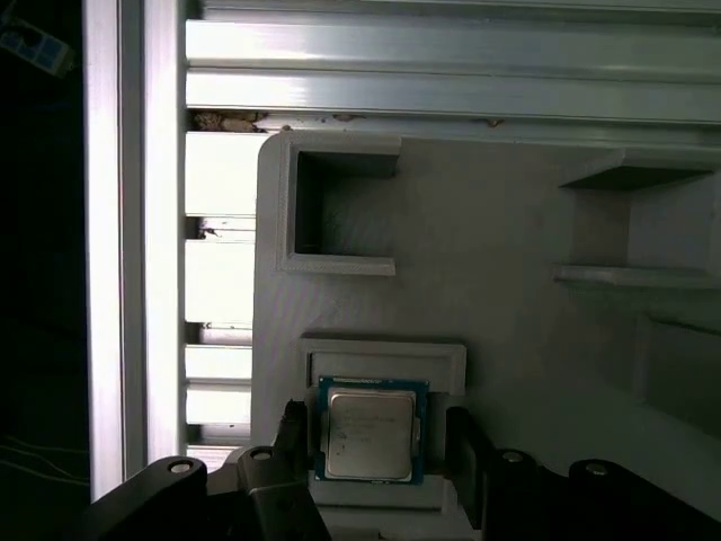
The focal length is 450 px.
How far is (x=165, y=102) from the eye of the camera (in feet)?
0.538

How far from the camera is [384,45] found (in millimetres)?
163

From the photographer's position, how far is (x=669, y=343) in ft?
0.494

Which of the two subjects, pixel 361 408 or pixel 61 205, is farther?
pixel 61 205

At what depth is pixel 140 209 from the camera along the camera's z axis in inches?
6.61

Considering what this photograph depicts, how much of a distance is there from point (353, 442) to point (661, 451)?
118 millimetres

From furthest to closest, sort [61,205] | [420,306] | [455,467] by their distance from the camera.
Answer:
[61,205] → [420,306] → [455,467]

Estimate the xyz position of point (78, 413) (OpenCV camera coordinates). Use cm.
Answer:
(-65.2, 31.2, 102.8)

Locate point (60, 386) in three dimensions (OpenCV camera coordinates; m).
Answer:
(-0.690, 0.248, 1.023)

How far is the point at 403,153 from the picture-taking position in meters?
0.159

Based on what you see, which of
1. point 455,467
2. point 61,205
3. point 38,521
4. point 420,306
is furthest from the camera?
point 38,521

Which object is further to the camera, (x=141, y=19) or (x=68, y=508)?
(x=68, y=508)

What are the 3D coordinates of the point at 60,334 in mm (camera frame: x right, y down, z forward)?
(-682, 126, 1012)

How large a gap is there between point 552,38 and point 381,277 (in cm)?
10.9

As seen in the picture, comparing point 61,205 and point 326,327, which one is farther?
point 61,205

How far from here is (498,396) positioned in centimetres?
16.5

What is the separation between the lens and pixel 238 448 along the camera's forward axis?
172 mm

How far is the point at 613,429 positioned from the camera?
166 millimetres

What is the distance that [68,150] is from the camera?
0.982m

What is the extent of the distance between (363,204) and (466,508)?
0.332ft

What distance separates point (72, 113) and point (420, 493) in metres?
1.137

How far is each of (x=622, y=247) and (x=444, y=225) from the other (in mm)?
65

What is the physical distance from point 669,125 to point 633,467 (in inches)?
5.10
